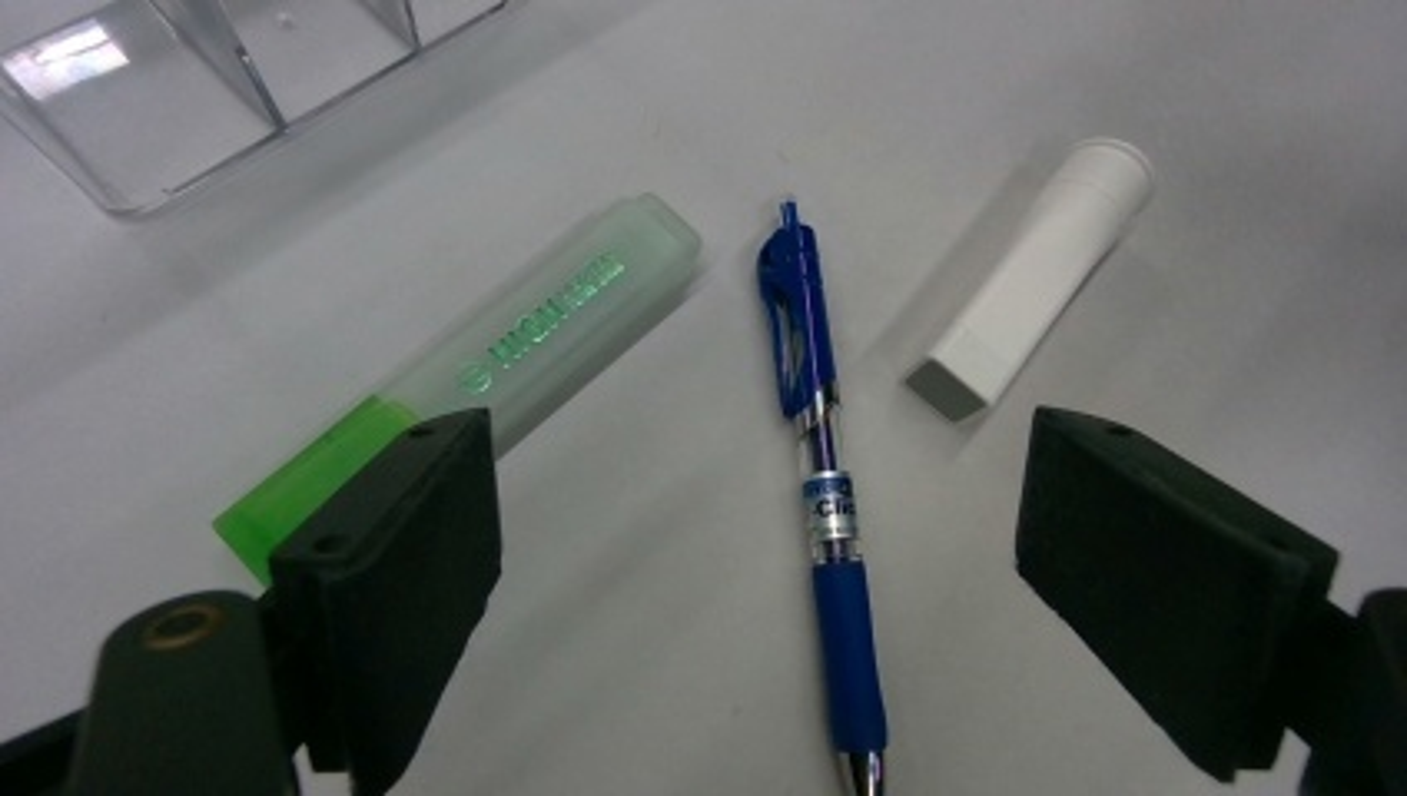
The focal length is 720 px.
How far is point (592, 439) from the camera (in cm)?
16.9
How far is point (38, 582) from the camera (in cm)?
14.0
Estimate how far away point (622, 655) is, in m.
0.154
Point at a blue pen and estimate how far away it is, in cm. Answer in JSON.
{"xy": [788, 263], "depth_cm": 18.2}
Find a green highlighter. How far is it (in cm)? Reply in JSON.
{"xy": [519, 356], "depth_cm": 15.8}
